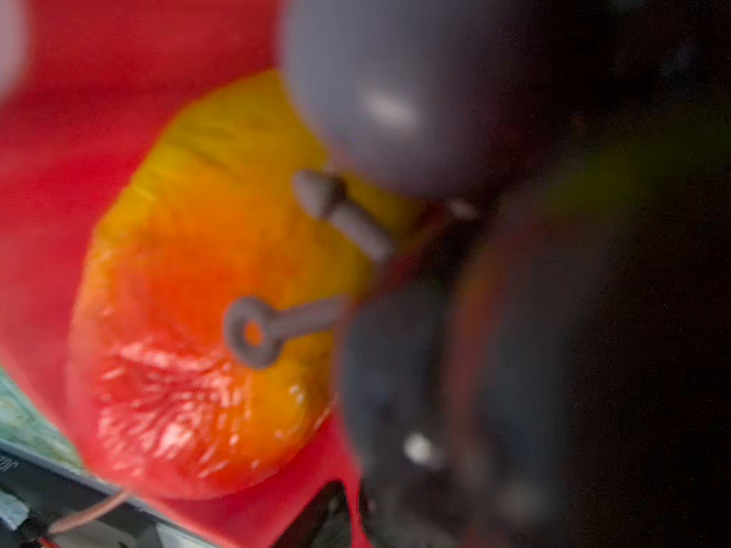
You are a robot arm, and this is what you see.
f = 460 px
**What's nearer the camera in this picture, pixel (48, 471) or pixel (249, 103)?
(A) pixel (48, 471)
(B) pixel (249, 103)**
(B) pixel (249, 103)

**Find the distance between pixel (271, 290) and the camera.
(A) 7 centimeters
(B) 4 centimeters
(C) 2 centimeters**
(A) 7 centimeters

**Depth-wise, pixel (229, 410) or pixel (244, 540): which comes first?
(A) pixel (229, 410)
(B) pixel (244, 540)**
(A) pixel (229, 410)

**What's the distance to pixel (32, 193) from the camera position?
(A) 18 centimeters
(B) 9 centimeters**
(B) 9 centimeters

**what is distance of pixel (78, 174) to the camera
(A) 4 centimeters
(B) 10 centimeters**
(B) 10 centimeters

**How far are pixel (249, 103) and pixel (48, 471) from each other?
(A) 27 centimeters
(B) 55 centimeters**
(A) 27 centimeters

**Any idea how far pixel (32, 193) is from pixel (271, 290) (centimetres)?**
5 centimeters.

